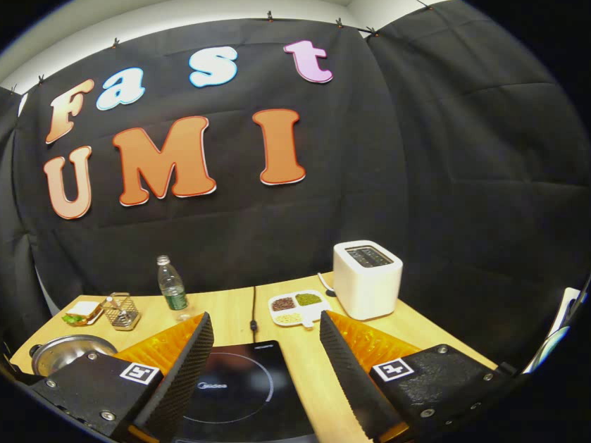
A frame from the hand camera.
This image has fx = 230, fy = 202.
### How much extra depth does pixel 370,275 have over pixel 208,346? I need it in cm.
31.6

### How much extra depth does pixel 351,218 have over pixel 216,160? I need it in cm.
17.0

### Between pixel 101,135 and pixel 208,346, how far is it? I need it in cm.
90.5

